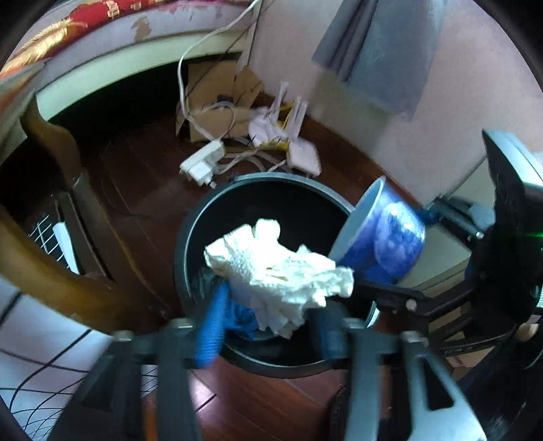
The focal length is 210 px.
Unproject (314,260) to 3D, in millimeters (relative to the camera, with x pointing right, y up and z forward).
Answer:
(25, -15, 104)

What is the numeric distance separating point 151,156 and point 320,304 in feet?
2.236

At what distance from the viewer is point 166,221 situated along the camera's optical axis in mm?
473

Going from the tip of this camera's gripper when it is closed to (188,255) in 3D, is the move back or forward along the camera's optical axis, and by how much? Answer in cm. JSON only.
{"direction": "forward", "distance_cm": 7.4}

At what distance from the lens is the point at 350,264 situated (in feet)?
0.428

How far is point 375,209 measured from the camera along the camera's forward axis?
0.119 m

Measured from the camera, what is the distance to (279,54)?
58.2 cm

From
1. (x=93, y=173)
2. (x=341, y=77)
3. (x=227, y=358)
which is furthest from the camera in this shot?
(x=93, y=173)

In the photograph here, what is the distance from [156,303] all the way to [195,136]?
1.690 ft

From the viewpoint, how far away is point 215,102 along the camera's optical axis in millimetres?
712

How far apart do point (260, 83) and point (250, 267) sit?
0.655m

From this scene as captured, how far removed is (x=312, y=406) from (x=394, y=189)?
0.717m

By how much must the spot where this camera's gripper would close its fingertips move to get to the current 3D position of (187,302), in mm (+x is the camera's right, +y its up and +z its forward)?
(-71, -31, 43)

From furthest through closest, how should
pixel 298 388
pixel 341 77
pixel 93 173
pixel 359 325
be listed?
1. pixel 93 173
2. pixel 341 77
3. pixel 298 388
4. pixel 359 325

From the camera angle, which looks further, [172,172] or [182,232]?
[172,172]

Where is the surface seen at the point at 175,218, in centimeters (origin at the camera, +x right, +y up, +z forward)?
(-22.4, 3.2, 48.1)

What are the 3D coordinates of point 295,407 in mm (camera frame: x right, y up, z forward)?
(63, -375, 319)

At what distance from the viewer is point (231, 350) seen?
16.0 centimetres

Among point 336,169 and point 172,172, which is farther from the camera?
point 336,169

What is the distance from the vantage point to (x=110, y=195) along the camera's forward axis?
47.5 cm

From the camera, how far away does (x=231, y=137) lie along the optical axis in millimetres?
637

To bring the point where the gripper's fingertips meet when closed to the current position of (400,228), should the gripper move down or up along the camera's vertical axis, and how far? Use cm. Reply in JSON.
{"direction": "up", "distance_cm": 3.7}

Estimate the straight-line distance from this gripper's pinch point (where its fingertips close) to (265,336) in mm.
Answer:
287

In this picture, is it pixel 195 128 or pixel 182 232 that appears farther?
pixel 195 128

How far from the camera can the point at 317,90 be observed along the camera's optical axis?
0.608 m

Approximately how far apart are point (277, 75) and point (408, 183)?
650 millimetres

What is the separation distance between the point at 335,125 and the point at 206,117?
456 millimetres
